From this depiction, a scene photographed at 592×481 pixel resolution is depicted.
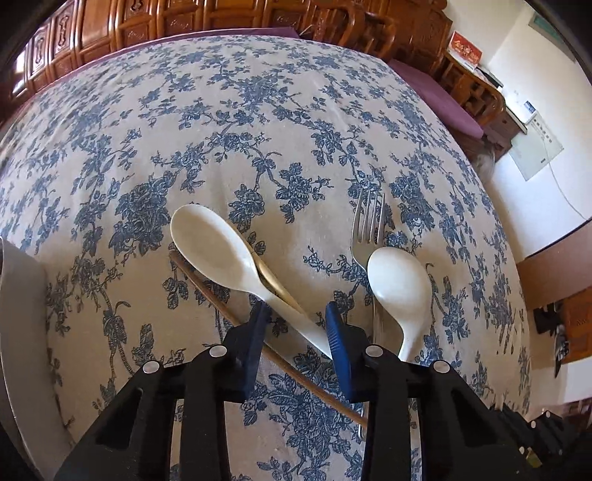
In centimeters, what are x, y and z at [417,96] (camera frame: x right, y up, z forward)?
(24.5, 31.4, 33.0)

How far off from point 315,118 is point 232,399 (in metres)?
0.244

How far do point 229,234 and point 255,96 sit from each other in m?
0.178

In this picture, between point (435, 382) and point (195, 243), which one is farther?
point (195, 243)

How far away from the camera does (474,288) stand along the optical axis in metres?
0.173

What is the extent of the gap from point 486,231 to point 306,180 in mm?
240

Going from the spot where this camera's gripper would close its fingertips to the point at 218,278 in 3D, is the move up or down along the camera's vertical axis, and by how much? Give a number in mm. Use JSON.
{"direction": "up", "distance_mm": 19}

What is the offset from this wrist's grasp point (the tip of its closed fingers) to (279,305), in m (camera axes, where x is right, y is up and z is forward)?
(-0.009, 0.004, -0.004)

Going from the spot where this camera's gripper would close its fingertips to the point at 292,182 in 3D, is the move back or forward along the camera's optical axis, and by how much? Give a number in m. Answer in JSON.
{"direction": "forward", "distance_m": 0.039}

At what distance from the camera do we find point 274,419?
0.106m

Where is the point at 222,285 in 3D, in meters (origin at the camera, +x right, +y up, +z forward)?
(-0.042, -0.020, 0.125)

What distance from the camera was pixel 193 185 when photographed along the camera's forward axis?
0.150m

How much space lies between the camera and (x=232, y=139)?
17.5 centimetres

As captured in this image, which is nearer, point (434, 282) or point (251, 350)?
point (251, 350)

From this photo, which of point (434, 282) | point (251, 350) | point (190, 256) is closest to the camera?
point (251, 350)

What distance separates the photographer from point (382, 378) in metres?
0.062

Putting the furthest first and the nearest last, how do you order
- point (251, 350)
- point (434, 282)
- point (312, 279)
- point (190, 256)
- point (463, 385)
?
1. point (434, 282)
2. point (312, 279)
3. point (190, 256)
4. point (251, 350)
5. point (463, 385)

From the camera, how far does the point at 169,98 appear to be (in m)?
0.186

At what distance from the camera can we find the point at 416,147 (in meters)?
0.235

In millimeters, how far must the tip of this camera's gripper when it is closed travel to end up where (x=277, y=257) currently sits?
36

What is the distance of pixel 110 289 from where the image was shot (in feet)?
0.363

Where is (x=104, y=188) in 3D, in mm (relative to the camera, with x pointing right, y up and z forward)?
(-158, 53, 134)

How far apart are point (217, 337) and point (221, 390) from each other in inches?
2.44

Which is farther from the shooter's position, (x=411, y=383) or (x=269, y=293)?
(x=269, y=293)

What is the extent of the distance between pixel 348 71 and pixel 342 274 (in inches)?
14.11

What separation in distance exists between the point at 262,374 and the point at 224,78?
0.315m

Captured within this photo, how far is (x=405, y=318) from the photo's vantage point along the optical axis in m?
0.127
